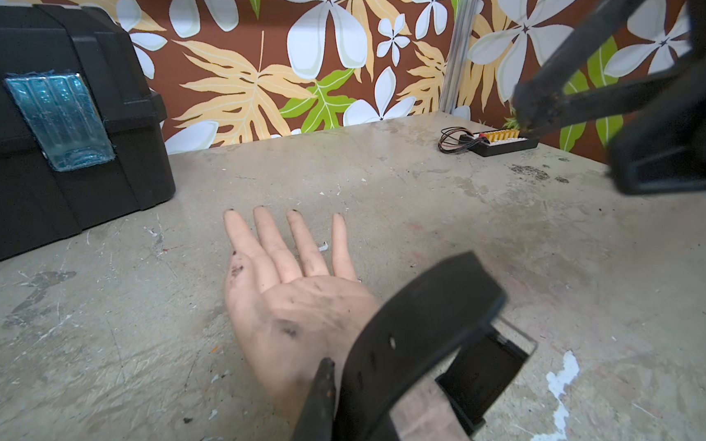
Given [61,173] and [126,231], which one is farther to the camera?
[126,231]

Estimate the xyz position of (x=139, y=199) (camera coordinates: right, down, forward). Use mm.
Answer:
(-241, -23, 307)

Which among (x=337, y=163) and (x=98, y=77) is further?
(x=337, y=163)

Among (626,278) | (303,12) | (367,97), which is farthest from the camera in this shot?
(367,97)

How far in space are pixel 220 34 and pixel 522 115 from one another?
0.514 meters

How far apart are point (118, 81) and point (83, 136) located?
5.7cm

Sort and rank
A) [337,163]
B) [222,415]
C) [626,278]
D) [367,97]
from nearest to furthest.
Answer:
[222,415], [626,278], [337,163], [367,97]

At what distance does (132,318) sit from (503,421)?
26.4 centimetres

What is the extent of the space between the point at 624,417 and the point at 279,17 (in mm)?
628

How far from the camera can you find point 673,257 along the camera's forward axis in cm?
29.9

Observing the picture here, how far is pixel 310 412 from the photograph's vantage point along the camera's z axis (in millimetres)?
70

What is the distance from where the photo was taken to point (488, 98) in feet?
2.384

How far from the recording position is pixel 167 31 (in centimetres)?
41.5

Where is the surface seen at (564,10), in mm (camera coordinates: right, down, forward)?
(415, -387, 548)

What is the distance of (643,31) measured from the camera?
1.541 feet

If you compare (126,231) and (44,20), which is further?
(126,231)

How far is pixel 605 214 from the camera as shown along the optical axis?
0.364 m

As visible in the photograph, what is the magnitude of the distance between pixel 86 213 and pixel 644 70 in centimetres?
82.8

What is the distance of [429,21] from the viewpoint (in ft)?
2.184

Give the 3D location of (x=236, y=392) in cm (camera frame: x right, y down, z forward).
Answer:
(-7.3, 10.0, 17.1)

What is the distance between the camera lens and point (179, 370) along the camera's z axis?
0.179 meters

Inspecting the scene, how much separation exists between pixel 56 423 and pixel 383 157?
17.58 inches

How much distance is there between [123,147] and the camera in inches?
10.75
